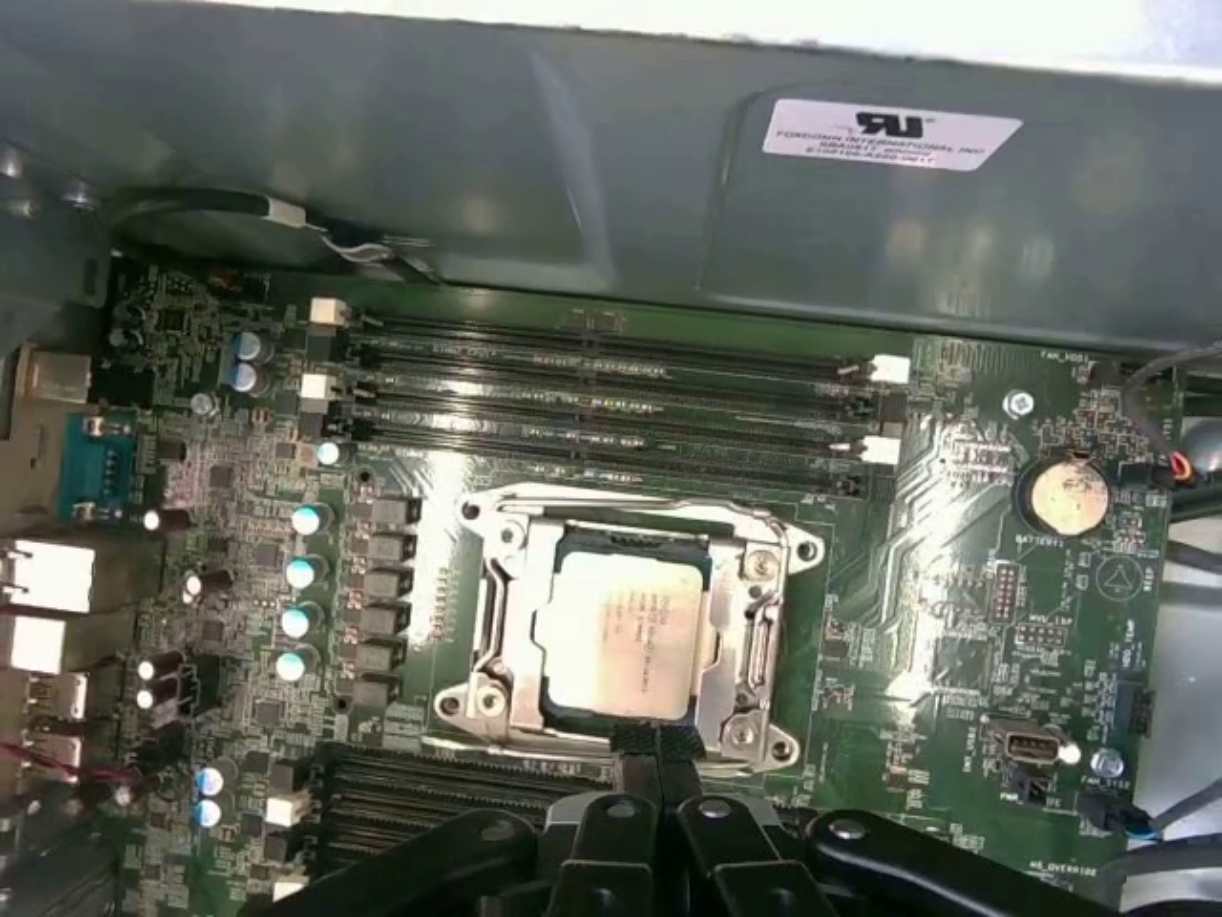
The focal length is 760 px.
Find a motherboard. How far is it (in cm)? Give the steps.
Location: (468, 530)
Edges: (130, 590), (1153, 639)
Span in the image = sqrt((1153 - 130)^2 + (639 - 590)^2) = 1024 px
Actual span ≈ 28.9 cm
Depth = focal length * actual span / span in the image = 760 * 28.9 / 1024 = 21.4 cm
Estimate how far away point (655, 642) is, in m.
0.207
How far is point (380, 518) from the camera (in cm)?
21.3
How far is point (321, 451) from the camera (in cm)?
21.3
